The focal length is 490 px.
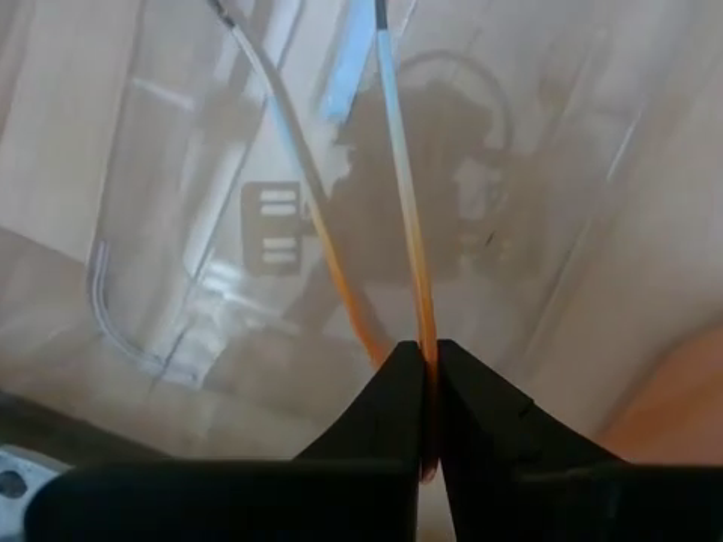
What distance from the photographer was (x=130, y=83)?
0.484ft

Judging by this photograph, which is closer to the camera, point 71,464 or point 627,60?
point 627,60

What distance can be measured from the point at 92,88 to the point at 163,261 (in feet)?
0.18

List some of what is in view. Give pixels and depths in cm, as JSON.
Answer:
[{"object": "silver utensil", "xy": [416, 249], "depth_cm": 15.8}]

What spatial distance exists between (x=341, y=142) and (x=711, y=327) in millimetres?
141

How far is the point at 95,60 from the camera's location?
14.6 cm

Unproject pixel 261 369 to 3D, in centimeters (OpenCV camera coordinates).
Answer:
(-3.5, 3.5, 17.2)

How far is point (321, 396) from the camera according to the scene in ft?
0.57

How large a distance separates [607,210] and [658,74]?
42 mm

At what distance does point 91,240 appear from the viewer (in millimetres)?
161

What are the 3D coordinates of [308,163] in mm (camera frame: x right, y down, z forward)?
(-17, -33, 152)

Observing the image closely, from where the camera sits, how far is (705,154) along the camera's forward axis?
149mm

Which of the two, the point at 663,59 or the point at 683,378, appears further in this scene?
the point at 683,378

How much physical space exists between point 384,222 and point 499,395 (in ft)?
0.29

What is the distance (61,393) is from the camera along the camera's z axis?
17.6 cm

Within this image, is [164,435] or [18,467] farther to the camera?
[164,435]

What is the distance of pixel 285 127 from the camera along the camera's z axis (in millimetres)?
150

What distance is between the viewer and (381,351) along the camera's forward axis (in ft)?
0.55
